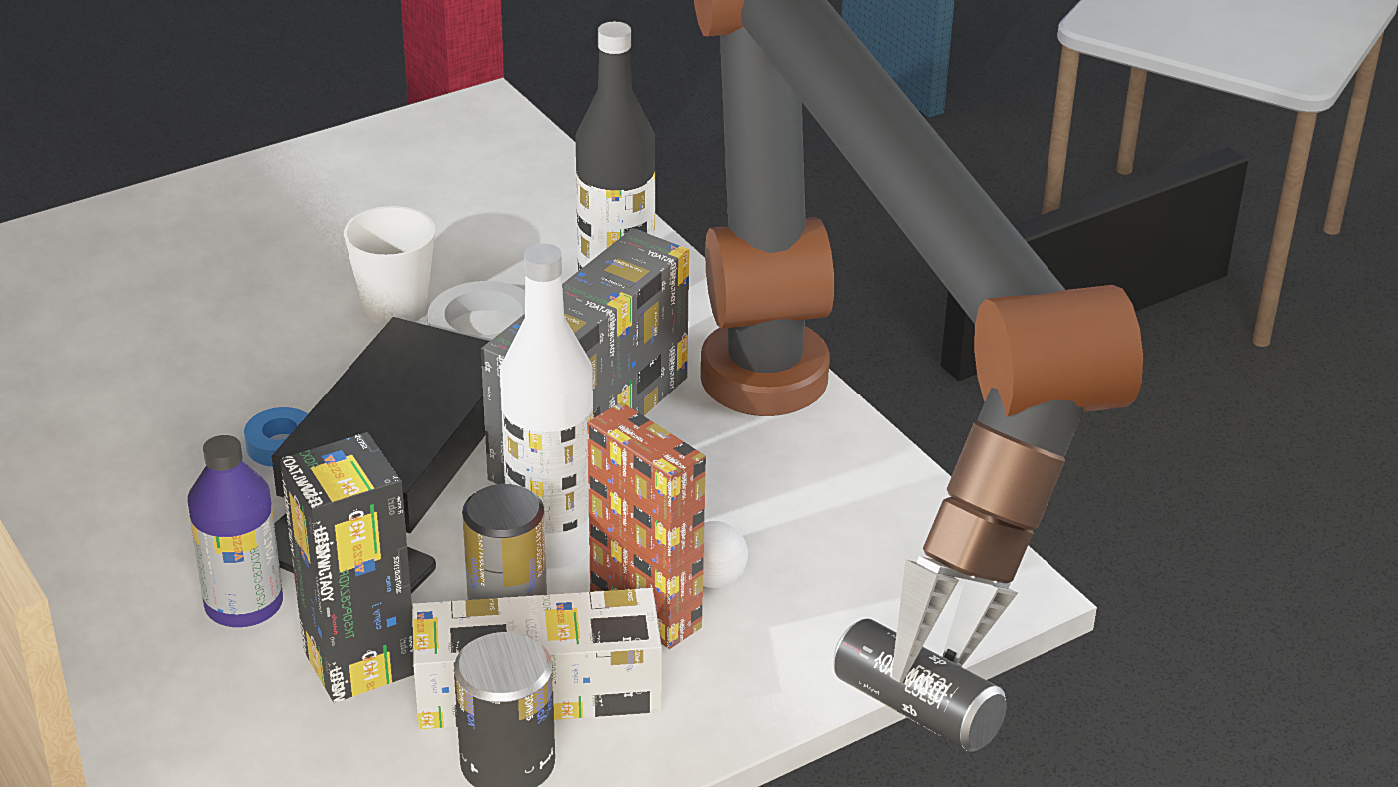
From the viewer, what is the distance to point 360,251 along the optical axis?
219.7 centimetres

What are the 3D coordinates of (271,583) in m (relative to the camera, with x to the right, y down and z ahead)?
(-0.355, 0.158, 1.906)

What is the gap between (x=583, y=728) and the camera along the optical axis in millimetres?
1827

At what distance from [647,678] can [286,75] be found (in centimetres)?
275.3

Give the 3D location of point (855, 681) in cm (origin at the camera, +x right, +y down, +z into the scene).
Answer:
(12.0, 22.1, 176.3)

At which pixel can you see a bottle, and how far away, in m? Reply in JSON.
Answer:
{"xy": [549, 409], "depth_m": 1.872}

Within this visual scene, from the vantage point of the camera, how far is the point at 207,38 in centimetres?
444.6

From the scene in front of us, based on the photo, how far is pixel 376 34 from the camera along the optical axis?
4.47 m

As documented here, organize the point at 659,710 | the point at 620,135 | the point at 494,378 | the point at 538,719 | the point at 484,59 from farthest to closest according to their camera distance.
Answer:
the point at 484,59
the point at 620,135
the point at 494,378
the point at 659,710
the point at 538,719

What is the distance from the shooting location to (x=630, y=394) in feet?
6.92

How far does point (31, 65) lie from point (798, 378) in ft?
8.74

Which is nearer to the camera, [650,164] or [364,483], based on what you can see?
[364,483]

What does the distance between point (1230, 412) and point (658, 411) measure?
1641mm

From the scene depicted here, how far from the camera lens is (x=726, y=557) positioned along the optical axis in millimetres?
1926

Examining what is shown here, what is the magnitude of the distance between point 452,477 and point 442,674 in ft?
1.04

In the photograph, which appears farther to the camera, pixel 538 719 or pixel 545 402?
pixel 545 402

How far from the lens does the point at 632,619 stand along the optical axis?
182.3 centimetres

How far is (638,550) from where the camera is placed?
186.8cm
